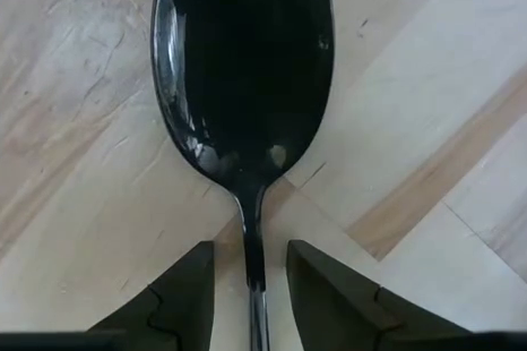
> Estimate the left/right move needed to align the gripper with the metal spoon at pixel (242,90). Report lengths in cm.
0.5 cm to the left
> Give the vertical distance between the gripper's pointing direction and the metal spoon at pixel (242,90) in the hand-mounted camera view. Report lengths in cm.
4.9 cm up
